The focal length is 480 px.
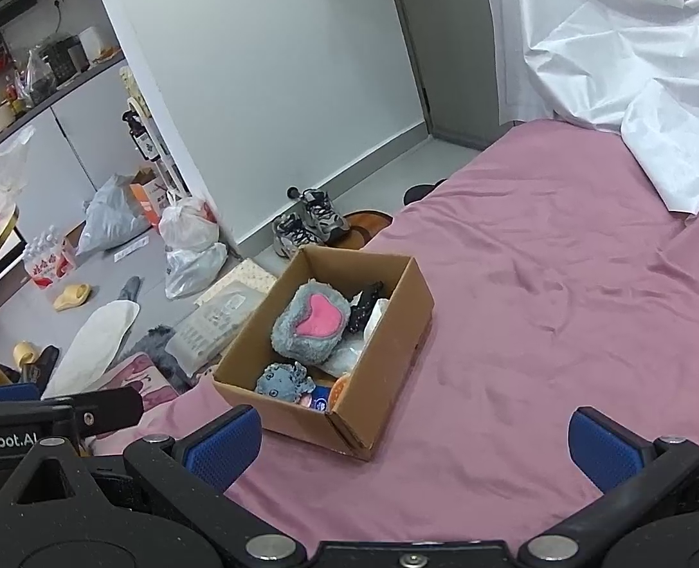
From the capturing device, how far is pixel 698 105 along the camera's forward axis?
615 millimetres

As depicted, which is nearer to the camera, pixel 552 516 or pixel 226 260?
pixel 552 516

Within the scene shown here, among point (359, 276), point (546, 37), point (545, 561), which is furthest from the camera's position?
point (546, 37)

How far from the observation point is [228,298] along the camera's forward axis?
1379mm

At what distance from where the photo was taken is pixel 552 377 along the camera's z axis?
42.6 centimetres

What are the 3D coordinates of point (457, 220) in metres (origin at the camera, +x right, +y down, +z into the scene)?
(0.146, -0.087, 0.641)

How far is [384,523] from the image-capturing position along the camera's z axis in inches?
15.09

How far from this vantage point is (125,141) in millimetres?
2236

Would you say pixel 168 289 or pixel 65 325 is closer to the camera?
pixel 168 289

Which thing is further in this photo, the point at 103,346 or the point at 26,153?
the point at 103,346

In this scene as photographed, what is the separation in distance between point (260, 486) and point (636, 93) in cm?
82.7

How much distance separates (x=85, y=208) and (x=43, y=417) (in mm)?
2521

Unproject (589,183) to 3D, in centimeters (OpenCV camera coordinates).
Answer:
(34.1, -14.7, 61.9)

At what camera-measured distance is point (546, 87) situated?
753 mm

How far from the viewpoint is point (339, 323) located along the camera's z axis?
1.652 ft

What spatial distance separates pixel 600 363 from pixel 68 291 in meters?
2.028

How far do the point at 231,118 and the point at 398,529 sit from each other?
4.338ft

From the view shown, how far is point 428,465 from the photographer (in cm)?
41.1

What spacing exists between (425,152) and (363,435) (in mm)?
1555

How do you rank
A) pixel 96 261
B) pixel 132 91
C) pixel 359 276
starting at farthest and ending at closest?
pixel 96 261
pixel 132 91
pixel 359 276

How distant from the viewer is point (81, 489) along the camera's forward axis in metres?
0.066

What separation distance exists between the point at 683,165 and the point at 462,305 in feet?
1.324

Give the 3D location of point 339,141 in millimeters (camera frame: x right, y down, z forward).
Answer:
(-42, -508, 1667)
